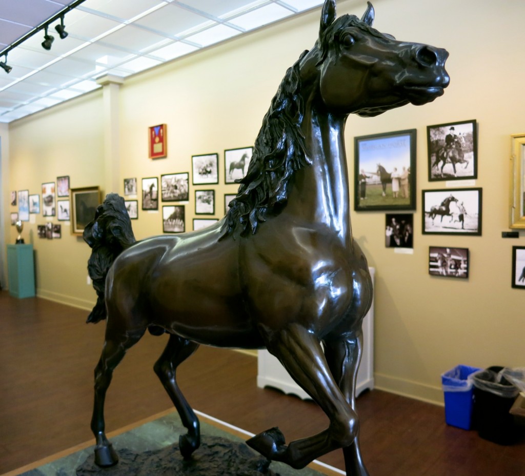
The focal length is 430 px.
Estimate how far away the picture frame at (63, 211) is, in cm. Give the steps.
Edges: (63, 199), (63, 221)
Physical size ≈ 37.6 cm
Size in pixels = 221 − 199 = 22 px
Distance = focal length × physical size ÷ size in pixels = 430 × 37.6 ÷ 22 = 734.9 cm
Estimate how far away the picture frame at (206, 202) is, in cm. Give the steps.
Edges: (204, 189), (204, 214)
Physical size ≈ 28.8 cm
Size in pixels = 214 − 189 = 25 px
Distance = focal length × physical size ÷ size in pixels = 430 × 28.8 ÷ 25 = 495.4 cm
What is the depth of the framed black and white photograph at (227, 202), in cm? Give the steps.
Edges: (226, 193), (226, 213)
Physical size ≈ 21.5 cm
Size in pixels = 213 − 193 = 20 px
Distance = focal length × physical size ÷ size in pixels = 430 × 21.5 ÷ 20 = 462.2 cm
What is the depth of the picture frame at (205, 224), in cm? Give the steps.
Edges: (192, 220), (218, 220)
Physical size ≈ 29.6 cm
Size in pixels = 218 − 192 = 26 px
Distance = focal length × physical size ÷ size in pixels = 430 × 29.6 ÷ 26 = 489.5 cm
